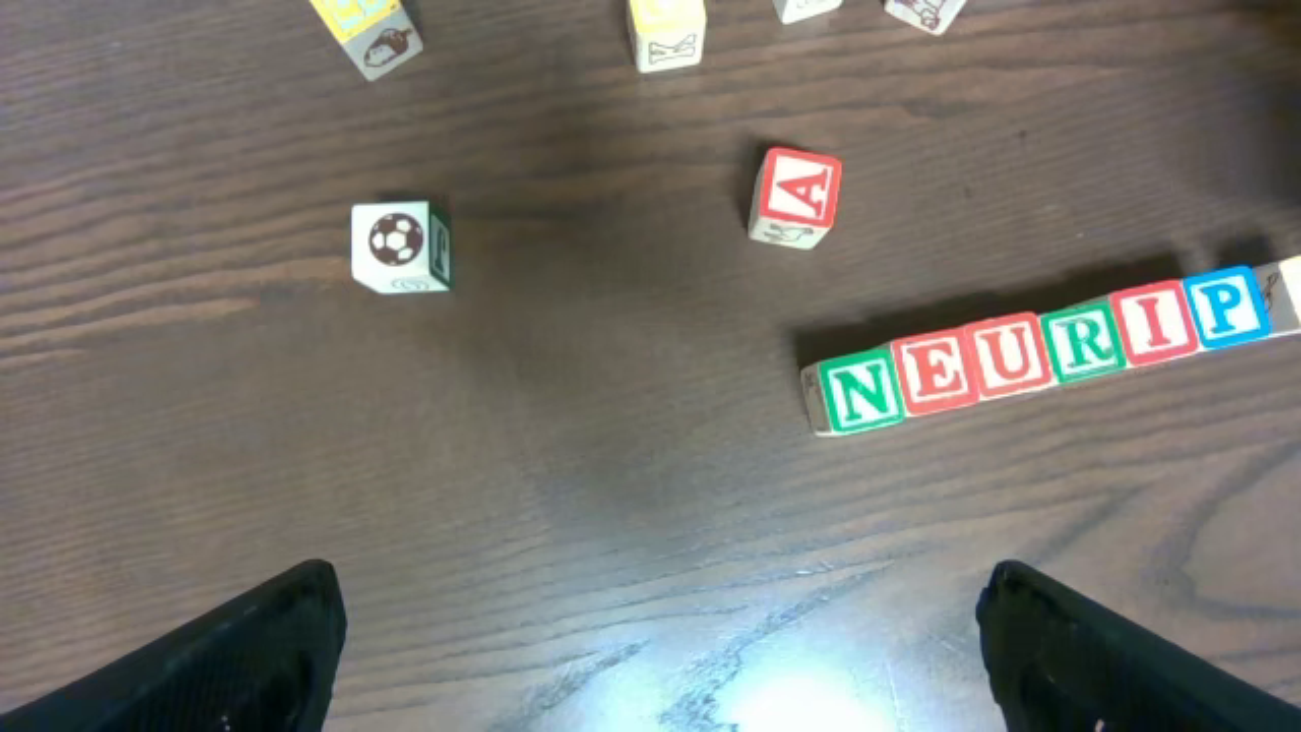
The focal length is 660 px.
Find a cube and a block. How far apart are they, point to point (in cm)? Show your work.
Cube: pixel (671, 33), depth ≈ 27.0 cm
Block: pixel (399, 232), depth ≈ 25.4 cm
Gap across the image ≈ 13.5 cm
Depth gap = 27.0 - 25.4 = 1.6 cm
Total distance = sqrt(gap across the image^2 + depth gap^2) = sqrt(13.5^2 + 1.6^2) = 13.6 cm
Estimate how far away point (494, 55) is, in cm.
29.6
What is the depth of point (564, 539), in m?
0.273
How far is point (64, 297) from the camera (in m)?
0.281
